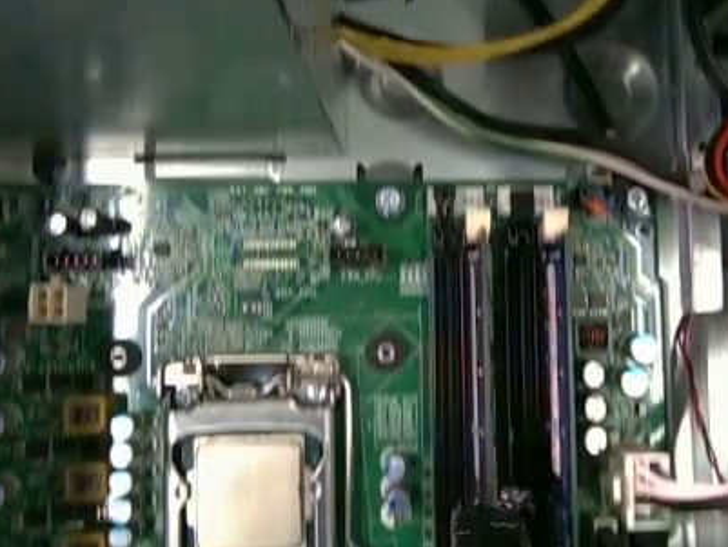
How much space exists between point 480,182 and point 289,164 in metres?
0.06

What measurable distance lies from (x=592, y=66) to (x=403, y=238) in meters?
0.08

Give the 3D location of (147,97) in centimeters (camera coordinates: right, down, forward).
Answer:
(-4.6, -3.8, 16.0)

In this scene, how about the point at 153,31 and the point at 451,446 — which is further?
the point at 451,446

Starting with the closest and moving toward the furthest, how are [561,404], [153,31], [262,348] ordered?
[153,31] < [561,404] < [262,348]

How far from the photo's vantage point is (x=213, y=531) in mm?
202

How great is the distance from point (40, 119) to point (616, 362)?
163 millimetres

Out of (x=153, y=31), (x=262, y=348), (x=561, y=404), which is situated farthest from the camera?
(x=262, y=348)

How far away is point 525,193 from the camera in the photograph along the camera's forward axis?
20.3 centimetres

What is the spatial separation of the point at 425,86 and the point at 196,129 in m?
0.06

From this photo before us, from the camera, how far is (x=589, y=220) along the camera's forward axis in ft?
0.67

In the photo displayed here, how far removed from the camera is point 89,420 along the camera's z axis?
8.03 inches

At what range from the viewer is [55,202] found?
215 mm

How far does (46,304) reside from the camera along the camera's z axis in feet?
0.67

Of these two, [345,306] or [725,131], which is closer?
[725,131]

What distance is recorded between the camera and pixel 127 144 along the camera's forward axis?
0.21 m

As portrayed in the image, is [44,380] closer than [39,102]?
No

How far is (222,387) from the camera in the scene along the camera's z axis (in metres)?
0.20

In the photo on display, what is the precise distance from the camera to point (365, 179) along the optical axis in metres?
0.22

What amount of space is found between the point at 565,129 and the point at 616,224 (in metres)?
0.03

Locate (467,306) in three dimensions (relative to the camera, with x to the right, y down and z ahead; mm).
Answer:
(29, 9, 202)

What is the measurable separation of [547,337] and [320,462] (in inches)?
2.80

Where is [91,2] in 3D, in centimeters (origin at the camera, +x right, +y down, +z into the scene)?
(-4.0, -4.0, 11.0)
